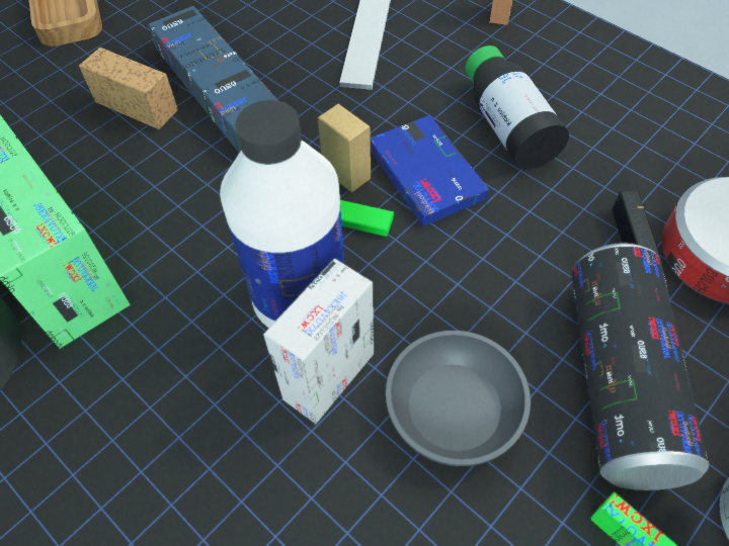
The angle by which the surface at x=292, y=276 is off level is 90°.
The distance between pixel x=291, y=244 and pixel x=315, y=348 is 2 in.
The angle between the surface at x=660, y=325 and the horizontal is 21°.
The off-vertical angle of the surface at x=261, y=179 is 31°.
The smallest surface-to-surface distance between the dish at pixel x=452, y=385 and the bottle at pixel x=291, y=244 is 2 in.
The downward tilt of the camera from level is 57°.
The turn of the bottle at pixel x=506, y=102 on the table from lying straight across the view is 70°.
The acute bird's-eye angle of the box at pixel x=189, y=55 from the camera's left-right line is 56°.
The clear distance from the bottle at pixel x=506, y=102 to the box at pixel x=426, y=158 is 1 in.
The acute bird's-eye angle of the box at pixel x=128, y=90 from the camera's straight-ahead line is 59°.
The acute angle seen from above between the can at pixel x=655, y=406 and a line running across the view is 88°.
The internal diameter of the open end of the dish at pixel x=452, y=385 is 3 in.
